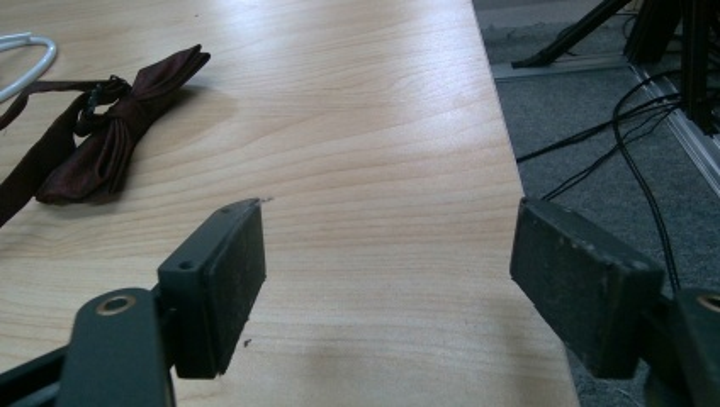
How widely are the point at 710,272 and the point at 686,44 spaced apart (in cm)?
59.2

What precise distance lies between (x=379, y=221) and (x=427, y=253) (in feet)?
0.078

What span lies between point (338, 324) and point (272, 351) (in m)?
0.024

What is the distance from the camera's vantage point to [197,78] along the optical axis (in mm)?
247

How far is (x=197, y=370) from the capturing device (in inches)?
2.78

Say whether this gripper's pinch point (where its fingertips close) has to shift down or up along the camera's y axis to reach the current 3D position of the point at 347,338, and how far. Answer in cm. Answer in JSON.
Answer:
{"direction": "down", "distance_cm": 3.8}

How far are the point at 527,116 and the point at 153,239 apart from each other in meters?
1.176

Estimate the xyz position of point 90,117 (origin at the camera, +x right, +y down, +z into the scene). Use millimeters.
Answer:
(-138, -44, 188)

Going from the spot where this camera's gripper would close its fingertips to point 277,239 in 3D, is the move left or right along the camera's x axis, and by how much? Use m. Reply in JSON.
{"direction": "left", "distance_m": 0.042}

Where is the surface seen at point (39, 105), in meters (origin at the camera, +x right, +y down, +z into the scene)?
(-0.230, -0.070, 0.263)

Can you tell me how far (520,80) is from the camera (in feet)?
4.068

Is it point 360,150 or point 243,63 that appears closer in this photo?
point 360,150

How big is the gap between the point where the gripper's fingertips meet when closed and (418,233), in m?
0.034

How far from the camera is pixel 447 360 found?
113 millimetres

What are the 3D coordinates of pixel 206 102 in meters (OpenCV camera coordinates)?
(-0.094, -0.062, 0.226)

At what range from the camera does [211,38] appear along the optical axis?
28.4cm

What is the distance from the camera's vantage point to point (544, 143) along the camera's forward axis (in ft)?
3.447

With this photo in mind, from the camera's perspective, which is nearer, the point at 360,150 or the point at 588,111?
the point at 360,150

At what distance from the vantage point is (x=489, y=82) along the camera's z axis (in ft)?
0.626

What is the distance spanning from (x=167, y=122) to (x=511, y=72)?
4.286ft

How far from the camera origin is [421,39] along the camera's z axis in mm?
227

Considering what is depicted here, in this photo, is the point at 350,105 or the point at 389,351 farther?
the point at 350,105

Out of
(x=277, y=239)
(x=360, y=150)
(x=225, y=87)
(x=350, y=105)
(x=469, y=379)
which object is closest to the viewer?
(x=469, y=379)

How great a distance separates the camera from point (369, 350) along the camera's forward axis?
0.119 metres

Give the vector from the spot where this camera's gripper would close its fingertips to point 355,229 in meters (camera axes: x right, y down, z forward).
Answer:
(-0.010, 0.004, 0.036)

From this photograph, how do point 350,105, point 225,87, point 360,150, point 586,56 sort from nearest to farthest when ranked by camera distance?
1. point 360,150
2. point 350,105
3. point 225,87
4. point 586,56

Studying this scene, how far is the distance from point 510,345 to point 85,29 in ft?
1.438
